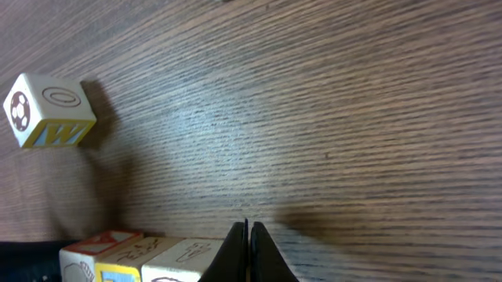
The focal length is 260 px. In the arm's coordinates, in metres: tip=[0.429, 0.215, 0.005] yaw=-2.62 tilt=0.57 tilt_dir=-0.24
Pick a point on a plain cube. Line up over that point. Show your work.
Plain cube: at (180, 265)
Spot straight below the gripper: (263, 220)
Gap right in the image ≈ -0.024 m
Gap up in the image ≈ -0.014 m
Image right, in the arm's axes = (cos(yaw), sin(yaw)) = (cos(-2.62), sin(-2.62)) = (-0.867, -0.498)
Image up, in the arm's axes = (-sin(yaw), cos(yaw)) = (0.498, -0.867)
Move = gap right · image right + gap up · image up = -0.024 · (-0.867, -0.498) + (-0.014) · (0.498, -0.867) = (0.014, 0.024) m
Goal = tip + move = (0.429, 0.215) + (0.014, 0.024) = (0.443, 0.239) m
Length of the move = √(0.014² + 0.024²) = 0.028 m
Already lined up (within 0.02 m)? 0.028 ≥ 0.02, so no
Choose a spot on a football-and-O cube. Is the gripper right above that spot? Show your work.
Football-and-O cube: at (51, 117)
Spot straight below the gripper: (263, 220)
Gap right in the image ≈ -0.109 m
Gap up in the image ≈ 0.044 m
Image right, in the arm's axes = (cos(yaw), sin(yaw)) = (cos(-2.62), sin(-2.62)) = (-0.867, -0.498)
Image up, in the arm's axes = (-sin(yaw), cos(yaw)) = (0.498, -0.867)
Move = gap right · image right + gap up · image up = -0.109 · (-0.867, -0.498) + 0.044 · (0.498, -0.867) = (0.116, 0.016) m
Goal = tip + move = (0.429, 0.215) + (0.116, 0.016) = (0.545, 0.231) m
Length of the move = √(0.116² + 0.016²) = 0.117 m
Lined up (within 0.02 m)? 0.117 ≥ 0.02, so no
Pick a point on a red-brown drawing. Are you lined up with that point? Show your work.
Red-brown drawing: at (20, 105)
Spot straight below the gripper: (263, 220)
Gap right in the image ≈ -0.129 m
Gap up in the image ≈ 0.051 m
Image right, in the arm's axes = (cos(yaw), sin(yaw)) = (cos(-2.62), sin(-2.62)) = (-0.867, -0.498)
Image up, in the arm's axes = (-sin(yaw), cos(yaw)) = (0.498, -0.867)
Move = gap right · image right + gap up · image up = -0.129 · (-0.867, -0.498) + 0.051 · (0.498, -0.867) = (0.137, 0.020) m
Goal = tip + move = (0.429, 0.215) + (0.137, 0.020) = (0.566, 0.235) m
Length of the move = √(0.137² + 0.020²) = 0.138 m
Lined up (within 0.02 m)? 0.138 ≥ 0.02, so no
